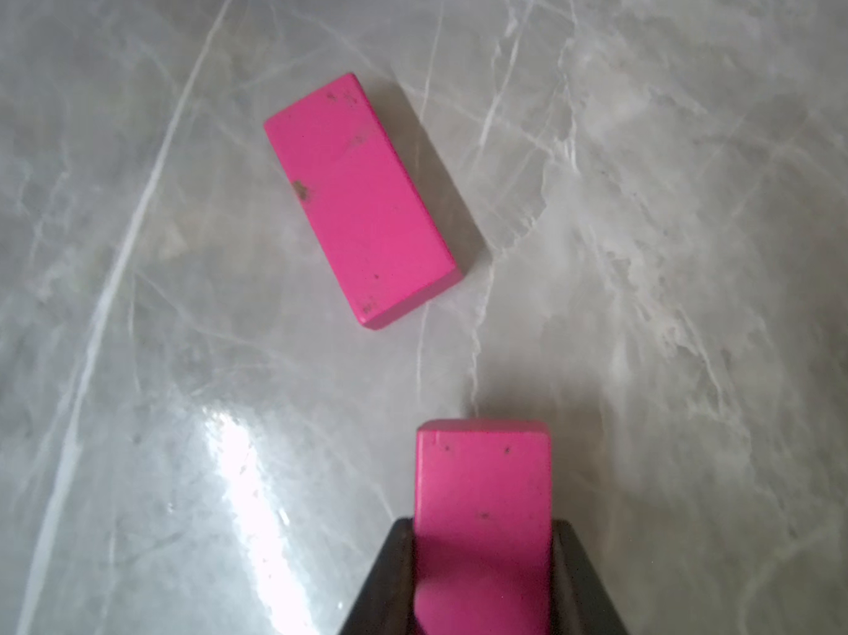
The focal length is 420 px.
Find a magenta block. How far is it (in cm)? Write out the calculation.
Pixel: (392, 263)
Endpoints: (312, 228), (408, 177)
Size in the image = √((408 − 312)² + (228 − 177)²) = 109 px
Real size ≈ 2.8 cm
Depth = focal length × real size / size in the image = 420 × 2.8 / 109 = 10.8 cm
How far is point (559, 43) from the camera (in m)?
0.129
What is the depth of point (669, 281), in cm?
11.8
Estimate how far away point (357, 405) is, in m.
0.116
